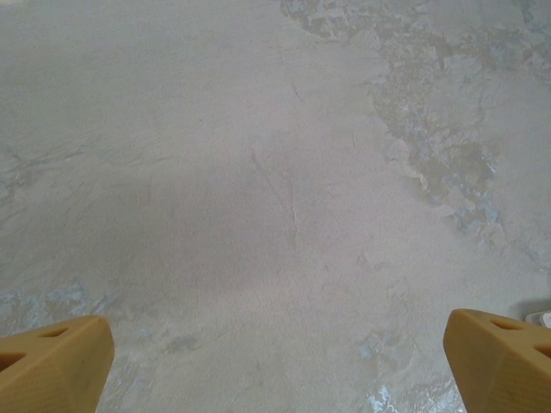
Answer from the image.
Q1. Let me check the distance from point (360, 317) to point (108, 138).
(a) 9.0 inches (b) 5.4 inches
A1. a

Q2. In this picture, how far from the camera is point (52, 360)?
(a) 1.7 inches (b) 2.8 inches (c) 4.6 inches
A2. b

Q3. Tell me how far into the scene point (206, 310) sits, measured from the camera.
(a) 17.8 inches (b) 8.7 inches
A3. b

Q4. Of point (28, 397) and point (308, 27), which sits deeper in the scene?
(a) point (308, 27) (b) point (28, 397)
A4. a

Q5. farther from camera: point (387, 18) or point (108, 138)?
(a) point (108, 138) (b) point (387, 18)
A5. b

